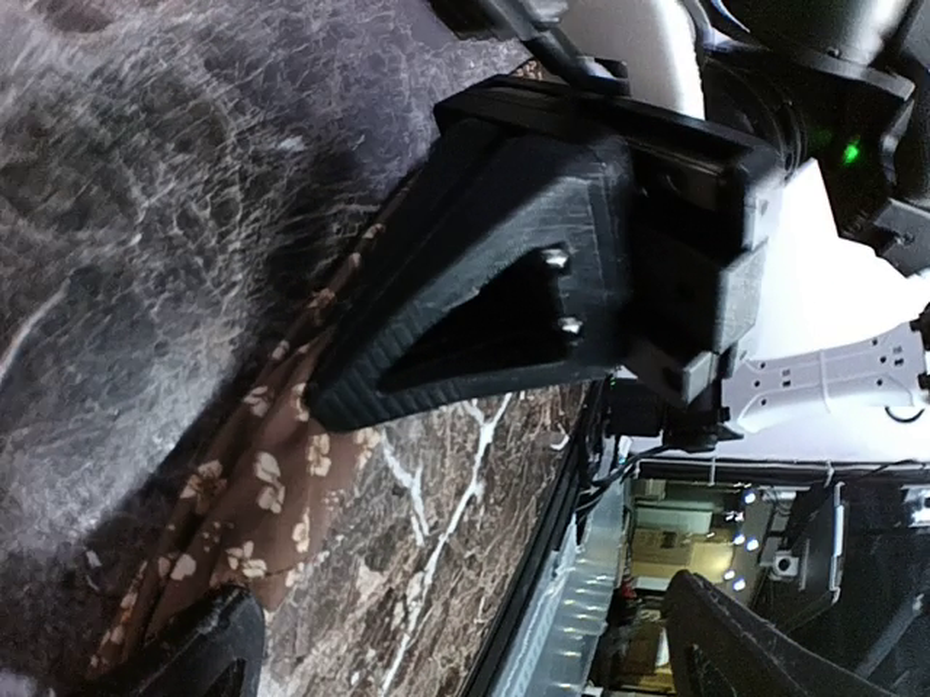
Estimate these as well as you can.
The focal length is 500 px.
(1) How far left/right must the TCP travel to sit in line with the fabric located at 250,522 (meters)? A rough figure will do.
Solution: 0.04 to the left
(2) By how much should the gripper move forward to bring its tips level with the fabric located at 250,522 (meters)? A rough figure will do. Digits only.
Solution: 0.01
